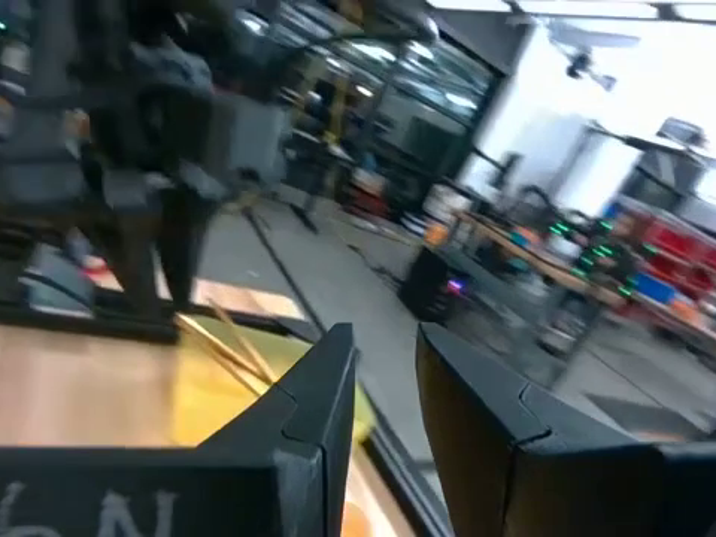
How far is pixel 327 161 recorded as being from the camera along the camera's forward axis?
509.3 centimetres

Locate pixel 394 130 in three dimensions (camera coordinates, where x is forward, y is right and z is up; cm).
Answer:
(524.2, 39.2, 149.1)

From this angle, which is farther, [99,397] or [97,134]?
[99,397]

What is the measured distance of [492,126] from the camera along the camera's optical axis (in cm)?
528.4

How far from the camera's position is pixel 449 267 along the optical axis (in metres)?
3.619

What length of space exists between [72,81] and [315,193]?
5021 millimetres

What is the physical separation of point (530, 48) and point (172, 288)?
5.673 metres

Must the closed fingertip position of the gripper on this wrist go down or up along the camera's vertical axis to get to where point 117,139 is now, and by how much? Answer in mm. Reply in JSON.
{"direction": "up", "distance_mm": 85}

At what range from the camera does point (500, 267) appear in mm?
3910

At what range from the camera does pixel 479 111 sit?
5.317 metres

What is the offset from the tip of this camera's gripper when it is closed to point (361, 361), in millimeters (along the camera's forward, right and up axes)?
(2606, 10, -502)

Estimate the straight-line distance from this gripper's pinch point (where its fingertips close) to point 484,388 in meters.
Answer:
0.037

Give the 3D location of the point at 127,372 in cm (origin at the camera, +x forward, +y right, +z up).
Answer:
(48.3, -23.2, -10.4)

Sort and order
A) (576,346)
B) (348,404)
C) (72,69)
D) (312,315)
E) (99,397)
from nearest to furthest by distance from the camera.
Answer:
1. (348,404)
2. (72,69)
3. (99,397)
4. (312,315)
5. (576,346)

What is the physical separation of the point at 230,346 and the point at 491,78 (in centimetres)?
540.6

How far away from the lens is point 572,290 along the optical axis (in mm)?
3295

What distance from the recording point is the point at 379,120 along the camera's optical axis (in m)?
5.172

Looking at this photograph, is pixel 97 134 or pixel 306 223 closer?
pixel 97 134

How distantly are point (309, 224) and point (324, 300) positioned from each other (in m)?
1.752

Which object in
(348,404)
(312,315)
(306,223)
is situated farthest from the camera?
(306,223)

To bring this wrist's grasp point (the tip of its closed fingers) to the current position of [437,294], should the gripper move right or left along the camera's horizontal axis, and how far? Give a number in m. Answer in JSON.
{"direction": "right", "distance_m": 0.581}

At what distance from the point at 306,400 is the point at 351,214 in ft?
17.925

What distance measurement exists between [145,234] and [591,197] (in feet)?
14.918

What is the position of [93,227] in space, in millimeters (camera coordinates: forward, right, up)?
(256, -142, 22)

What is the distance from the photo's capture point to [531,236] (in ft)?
11.702

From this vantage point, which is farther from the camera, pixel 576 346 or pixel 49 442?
pixel 576 346

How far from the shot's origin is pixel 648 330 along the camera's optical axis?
6.026 m
